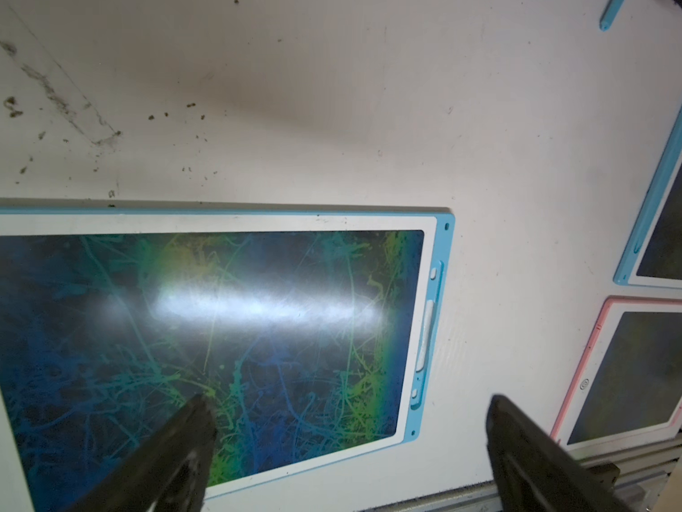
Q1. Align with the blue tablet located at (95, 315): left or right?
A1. left

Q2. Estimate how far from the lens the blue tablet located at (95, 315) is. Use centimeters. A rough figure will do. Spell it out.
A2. fifteen centimetres

